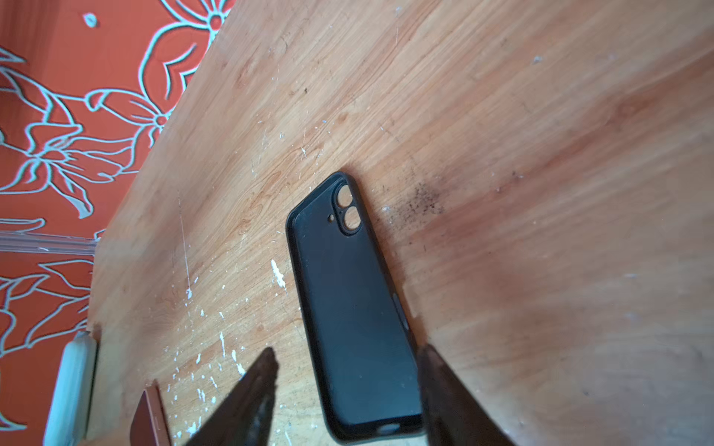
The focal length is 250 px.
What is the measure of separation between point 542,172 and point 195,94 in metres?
0.504

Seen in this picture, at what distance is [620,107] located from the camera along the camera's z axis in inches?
4.04

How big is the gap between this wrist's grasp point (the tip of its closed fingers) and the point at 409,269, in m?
0.065

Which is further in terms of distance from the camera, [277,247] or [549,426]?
[277,247]

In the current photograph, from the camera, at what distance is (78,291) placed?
69.4 centimetres

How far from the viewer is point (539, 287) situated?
10.9cm

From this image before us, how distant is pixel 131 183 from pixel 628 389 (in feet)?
2.808

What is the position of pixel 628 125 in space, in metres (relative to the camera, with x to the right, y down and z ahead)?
(0.113, -0.035, 0.101)

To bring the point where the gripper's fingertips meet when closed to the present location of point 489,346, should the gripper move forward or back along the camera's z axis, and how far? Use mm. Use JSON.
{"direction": "forward", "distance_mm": 21}

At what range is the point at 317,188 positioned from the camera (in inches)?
7.45

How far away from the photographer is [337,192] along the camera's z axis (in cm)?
18.9

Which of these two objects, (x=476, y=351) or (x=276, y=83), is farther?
(x=276, y=83)

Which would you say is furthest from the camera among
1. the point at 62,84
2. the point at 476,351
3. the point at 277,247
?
the point at 62,84

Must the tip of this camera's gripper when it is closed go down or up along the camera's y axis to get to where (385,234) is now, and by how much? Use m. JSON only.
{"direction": "up", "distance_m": 0.041}

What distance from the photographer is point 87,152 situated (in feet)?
1.765

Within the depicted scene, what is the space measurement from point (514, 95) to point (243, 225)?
24.7cm

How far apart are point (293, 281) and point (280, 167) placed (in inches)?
4.09

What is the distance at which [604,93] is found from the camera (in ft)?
0.350

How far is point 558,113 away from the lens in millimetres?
115

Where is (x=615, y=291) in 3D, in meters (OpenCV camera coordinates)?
(0.102, 0.026, 0.095)

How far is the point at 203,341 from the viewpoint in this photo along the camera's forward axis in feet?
0.890

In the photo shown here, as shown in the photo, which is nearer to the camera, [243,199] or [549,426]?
[549,426]

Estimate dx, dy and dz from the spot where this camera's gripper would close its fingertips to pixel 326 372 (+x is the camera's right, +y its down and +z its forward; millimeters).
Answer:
(-16, 46, 72)

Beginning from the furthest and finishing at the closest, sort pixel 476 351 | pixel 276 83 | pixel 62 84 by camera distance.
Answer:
pixel 62 84 > pixel 276 83 > pixel 476 351

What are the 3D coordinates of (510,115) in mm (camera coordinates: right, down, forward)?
(82, -49, 127)

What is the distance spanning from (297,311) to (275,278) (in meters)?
0.039

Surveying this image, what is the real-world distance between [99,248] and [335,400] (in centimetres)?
86.3
